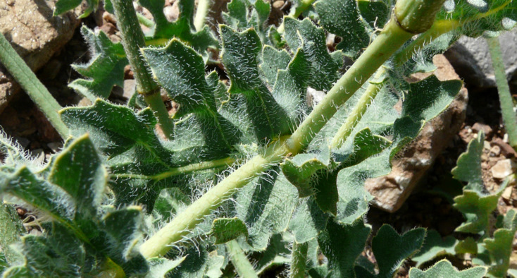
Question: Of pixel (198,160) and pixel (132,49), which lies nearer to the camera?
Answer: The nearer one is pixel (198,160).

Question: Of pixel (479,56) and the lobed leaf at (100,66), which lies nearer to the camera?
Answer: The nearer one is the lobed leaf at (100,66).

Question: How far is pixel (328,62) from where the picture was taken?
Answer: Approximately 7.3 inches.

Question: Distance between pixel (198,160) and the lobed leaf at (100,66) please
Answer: My estimate is 2.7 inches.

